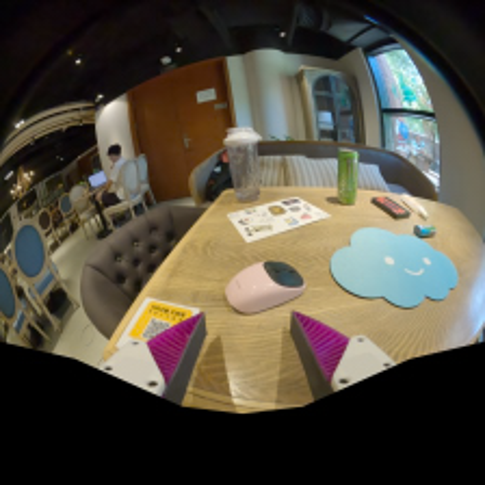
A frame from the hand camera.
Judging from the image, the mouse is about 100 mm long.
